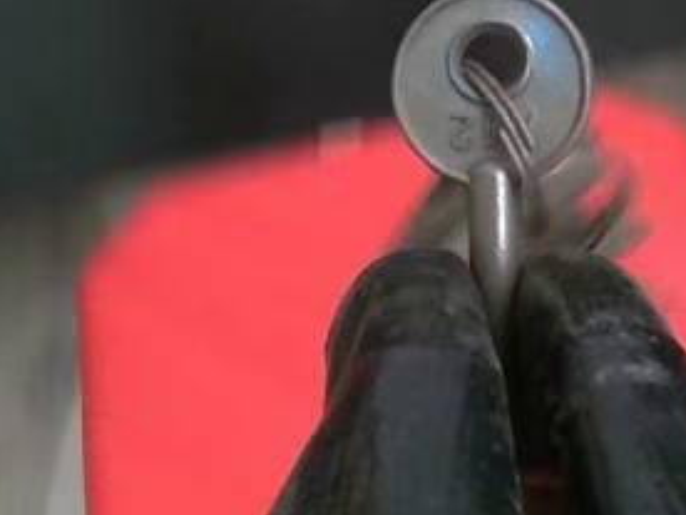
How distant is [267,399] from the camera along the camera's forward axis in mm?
382

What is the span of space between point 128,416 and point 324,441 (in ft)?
1.11

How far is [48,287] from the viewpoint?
99.5 centimetres

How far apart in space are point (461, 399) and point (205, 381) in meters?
0.34

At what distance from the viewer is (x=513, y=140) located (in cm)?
10.7

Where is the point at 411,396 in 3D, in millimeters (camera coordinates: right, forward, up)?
(4, 64, -9)

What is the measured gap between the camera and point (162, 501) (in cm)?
36.8

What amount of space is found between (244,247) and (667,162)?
0.18m

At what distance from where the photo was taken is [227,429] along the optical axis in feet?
1.24

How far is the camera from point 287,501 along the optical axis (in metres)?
0.06

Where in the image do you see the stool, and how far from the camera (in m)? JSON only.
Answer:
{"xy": [224, 359], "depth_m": 0.394}

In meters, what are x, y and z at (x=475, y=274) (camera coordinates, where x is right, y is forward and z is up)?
(0.013, 0.097, -0.002)

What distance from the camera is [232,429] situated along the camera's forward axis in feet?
1.24

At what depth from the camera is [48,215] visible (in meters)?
1.04
